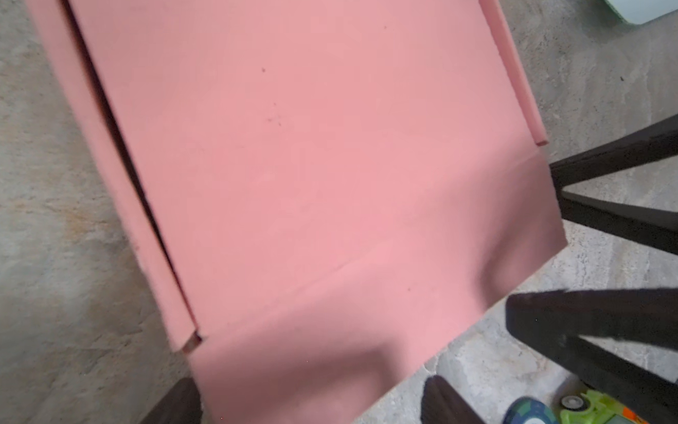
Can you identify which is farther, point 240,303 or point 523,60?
point 523,60

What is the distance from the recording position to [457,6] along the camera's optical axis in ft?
0.45

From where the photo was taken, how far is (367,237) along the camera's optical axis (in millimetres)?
104

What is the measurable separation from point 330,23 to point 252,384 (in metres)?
0.10

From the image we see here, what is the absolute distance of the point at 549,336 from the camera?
0.11 m

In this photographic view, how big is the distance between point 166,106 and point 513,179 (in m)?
0.12

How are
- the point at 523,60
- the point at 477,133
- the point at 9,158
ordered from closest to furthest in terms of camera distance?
the point at 9,158 < the point at 477,133 < the point at 523,60

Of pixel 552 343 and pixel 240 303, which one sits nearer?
pixel 240 303

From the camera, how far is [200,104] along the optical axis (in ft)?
0.28

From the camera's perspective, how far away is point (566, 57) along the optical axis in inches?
9.68

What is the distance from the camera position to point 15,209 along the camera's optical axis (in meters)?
0.10

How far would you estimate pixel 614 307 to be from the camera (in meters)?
0.10

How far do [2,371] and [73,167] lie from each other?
0.06 m

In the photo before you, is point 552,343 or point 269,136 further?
point 552,343

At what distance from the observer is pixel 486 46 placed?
0.463ft

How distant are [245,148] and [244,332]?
0.04m

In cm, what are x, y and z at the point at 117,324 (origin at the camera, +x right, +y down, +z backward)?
(-7.0, 3.3, -10.5)

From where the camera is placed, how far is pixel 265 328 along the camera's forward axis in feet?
0.28

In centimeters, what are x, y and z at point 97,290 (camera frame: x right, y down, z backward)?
(-7.6, 2.3, -10.4)

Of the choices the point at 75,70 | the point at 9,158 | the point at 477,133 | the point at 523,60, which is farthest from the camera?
the point at 523,60

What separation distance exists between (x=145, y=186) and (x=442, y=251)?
90 mm

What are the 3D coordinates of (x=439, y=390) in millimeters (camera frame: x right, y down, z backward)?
(24, 40, -87)

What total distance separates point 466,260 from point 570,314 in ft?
0.10
